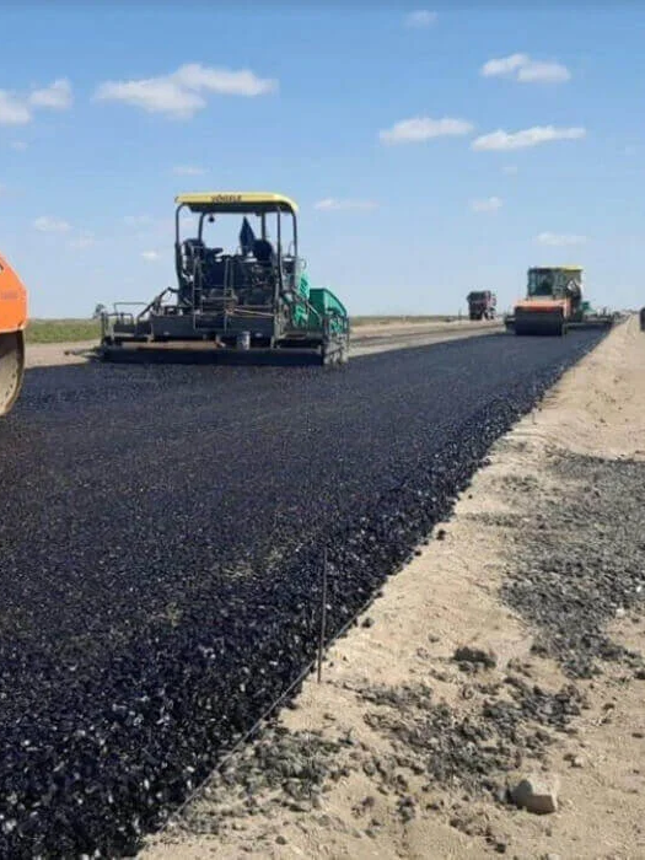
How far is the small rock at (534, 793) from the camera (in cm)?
323.0
